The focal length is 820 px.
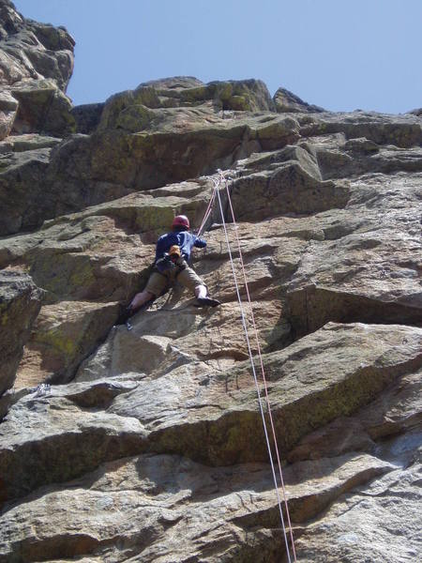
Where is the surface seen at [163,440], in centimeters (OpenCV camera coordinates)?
(-45, 152, 778)

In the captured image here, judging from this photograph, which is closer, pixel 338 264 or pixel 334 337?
pixel 334 337

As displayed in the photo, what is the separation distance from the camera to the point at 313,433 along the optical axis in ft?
24.4

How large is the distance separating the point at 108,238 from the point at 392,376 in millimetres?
6923

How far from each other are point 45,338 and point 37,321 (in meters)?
0.44

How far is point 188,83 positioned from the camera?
24.1 m

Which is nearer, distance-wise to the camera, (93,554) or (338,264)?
(93,554)

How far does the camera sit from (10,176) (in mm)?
16891

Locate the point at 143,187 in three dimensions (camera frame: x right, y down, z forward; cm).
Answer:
(-142, -197, 1702)

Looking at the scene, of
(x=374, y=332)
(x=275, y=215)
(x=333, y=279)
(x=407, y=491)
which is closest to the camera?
(x=407, y=491)

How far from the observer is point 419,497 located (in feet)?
20.9

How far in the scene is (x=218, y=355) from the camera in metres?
9.48

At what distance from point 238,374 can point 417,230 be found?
3927 millimetres

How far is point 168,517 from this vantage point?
6852mm

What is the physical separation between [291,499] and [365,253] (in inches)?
177

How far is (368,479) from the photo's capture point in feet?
22.2

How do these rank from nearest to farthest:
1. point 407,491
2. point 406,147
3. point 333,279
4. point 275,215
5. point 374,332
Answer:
1. point 407,491
2. point 374,332
3. point 333,279
4. point 275,215
5. point 406,147

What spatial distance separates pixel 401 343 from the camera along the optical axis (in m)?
7.98

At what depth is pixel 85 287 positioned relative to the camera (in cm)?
1231

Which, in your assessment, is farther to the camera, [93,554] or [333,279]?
[333,279]

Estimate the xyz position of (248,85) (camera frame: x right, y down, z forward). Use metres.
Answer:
(1.02, -5.40, 22.52)

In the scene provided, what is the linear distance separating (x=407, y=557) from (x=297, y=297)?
4.45 m

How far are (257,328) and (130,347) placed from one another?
1.67 m
